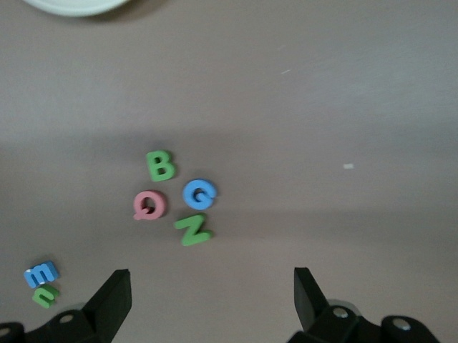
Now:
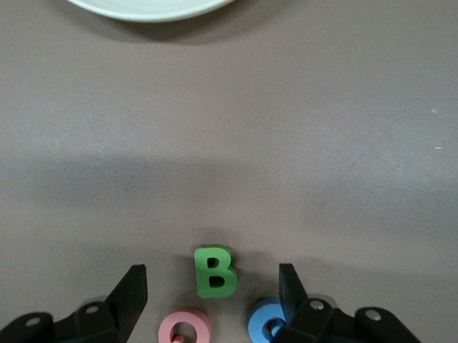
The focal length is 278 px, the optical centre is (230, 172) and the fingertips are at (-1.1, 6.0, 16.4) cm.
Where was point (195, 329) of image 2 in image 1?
[155, 202]
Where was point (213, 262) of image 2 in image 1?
[158, 159]
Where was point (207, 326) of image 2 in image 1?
[160, 198]
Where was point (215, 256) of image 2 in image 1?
[159, 156]
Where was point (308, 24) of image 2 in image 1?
out of view
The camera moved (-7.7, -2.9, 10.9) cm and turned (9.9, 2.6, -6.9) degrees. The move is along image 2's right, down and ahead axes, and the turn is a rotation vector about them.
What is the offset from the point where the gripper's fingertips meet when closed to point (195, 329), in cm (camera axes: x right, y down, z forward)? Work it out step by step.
Match in image 1: (155, 202)
Lens distortion: small
Without the rotation = (155, 202) rotated by (-9.9, -2.6, 6.9) degrees = (132, 242)
Disparity in y = 242 - 329 = -87 px
Pixels from centre = 242 - 172 = 70 px
Depth = (focal length · move down - pixels from centre · move ahead) / disparity = (278 · (-2.9) - 70 · 10.9) / (-87) = (-806.2 - 763) / (-87) = -1569.2 / (-87) = 18.0 cm
Right of the camera = (x - centre x) · depth / focal length = (195 - 230) · 18.0 / 278 = -2.3 cm
Down from the camera = (y - centre y) · depth / focal length = (329 - 172) · 18.0 / 278 = 10.2 cm
From the fingertips = (right, down, depth) - fingertips = (-2.3, 10.2, 18.0) - (-1.1, 6.0, 16.4) = (-1.2, 4.2, 1.6) cm
Would the fingertips close on that exact spot? no
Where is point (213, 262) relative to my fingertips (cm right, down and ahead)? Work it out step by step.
Match in image 1: (158, 159)
Lens distortion: small
Without the rotation = (158, 159) rotated by (-9.9, -2.6, 6.9) degrees = (143, 198)
Disparity in x = 143 - 213 = -70 px
Pixels from centre = 143 - 230 = -87 px
Depth = (focal length · move right - pixels from centre · move ahead) / disparity = (278 · (-7.7) - (-87) · 10.9) / (-70) = (-2140.6 - (-948.3)) / (-70) = -1192.3 / (-70) = 17.0 cm
Right of the camera = (x - centre x) · depth / focal length = (213 - 230) · 17.0 / 278 = -1.0 cm
Down from the camera = (y - centre y) · depth / focal length = (262 - 172) · 17.0 / 278 = 5.5 cm
From the fingertips = (right, down, depth) - fingertips = (-1.0, 5.5, 17.0) - (-1.1, 6.0, 16.4) = (0.1, -0.5, 0.6) cm
Would the fingertips close on that exact spot? maybe
